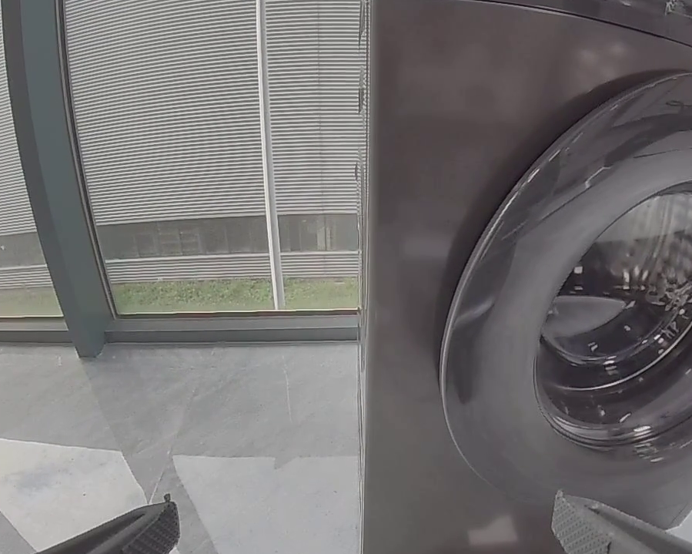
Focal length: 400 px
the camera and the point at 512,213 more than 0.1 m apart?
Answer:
yes
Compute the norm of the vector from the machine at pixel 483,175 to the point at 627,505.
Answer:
My estimate is 0.543 m.
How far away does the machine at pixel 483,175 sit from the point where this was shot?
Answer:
Roughly 0.272 m from the viewpoint.
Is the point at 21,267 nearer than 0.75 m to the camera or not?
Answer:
no
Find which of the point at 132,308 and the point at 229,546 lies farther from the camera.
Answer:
The point at 132,308 is more distant.
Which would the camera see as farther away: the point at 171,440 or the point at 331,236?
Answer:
Probably the point at 331,236.
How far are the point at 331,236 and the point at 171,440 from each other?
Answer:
Best guess: 0.652 m.
